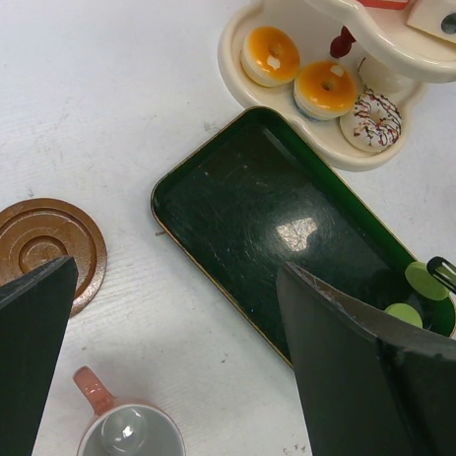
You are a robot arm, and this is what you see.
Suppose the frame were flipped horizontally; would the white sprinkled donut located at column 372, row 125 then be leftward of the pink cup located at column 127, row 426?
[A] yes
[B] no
[A] yes
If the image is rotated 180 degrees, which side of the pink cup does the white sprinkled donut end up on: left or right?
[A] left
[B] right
[A] left
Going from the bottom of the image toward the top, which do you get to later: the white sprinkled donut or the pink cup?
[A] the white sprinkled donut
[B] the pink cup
[A] the white sprinkled donut
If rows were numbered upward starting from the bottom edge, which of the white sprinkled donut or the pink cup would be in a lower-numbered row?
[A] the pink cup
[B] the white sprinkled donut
[A] the pink cup
